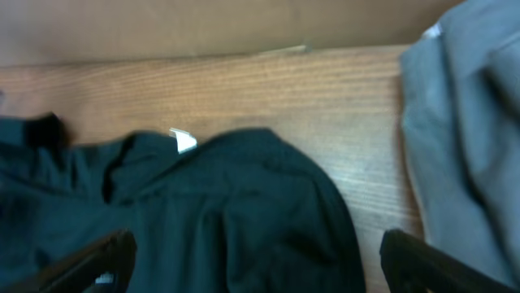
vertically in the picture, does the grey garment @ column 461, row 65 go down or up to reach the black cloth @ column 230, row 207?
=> down
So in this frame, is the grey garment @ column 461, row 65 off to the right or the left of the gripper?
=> right
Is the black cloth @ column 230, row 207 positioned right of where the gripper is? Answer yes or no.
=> no
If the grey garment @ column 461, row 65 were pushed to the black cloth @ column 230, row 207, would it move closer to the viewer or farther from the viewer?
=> farther
